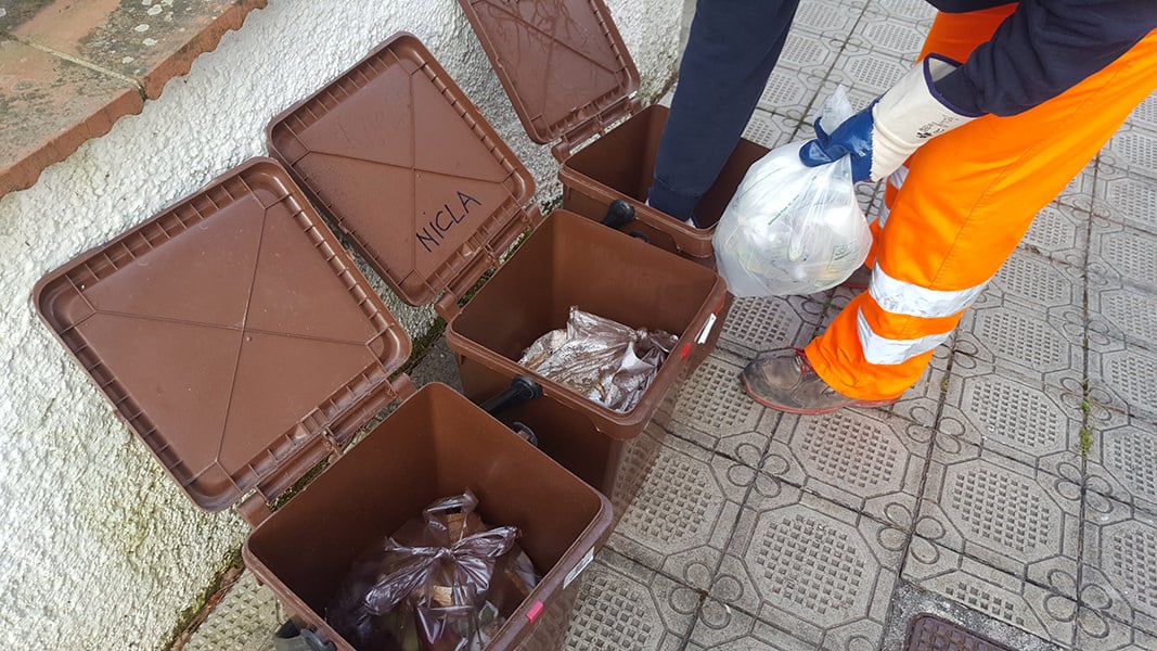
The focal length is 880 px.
The white plastic garbage bag at column 794, row 222: how wide in centimeters?
Answer:
19.5 centimetres
Find the true width of the brown leather work boot. Give it in centimeters.
Answer:
10.3 centimetres
How far from the white plastic garbage bag at column 794, row 222 is the shiny black bag in bin at column 435, row 583 in centimeters?
Answer:
65.4 centimetres
